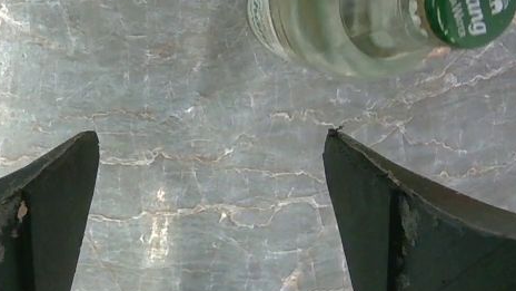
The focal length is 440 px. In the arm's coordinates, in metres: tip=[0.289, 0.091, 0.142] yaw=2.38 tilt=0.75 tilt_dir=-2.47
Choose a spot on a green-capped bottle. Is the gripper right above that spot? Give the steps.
Green-capped bottle: pixel (363, 6)
Where the gripper would land: (184, 89)
Gap right in the picture ≈ 0.050 m
Gap up in the picture ≈ 0.046 m
Picture right, in the arm's axes = (cos(yaw), sin(yaw)) = (cos(2.38), sin(2.38)) = (-0.724, 0.690)
Picture up, in the arm's axes = (-sin(yaw), cos(yaw)) = (-0.690, -0.724)
Move = gap right × picture right + gap up × picture up = 0.050 × (-0.724, 0.690) + 0.046 × (-0.690, -0.724) = (-0.068, 0.001) m
Goal = tip + move = (0.289, 0.091) + (-0.068, 0.001) = (0.221, 0.092) m
Distance to move = √((-0.068)² + 0.001²) = 0.068 m
Lined up (within 0.02 m)? 0.068 ≥ 0.02, so no
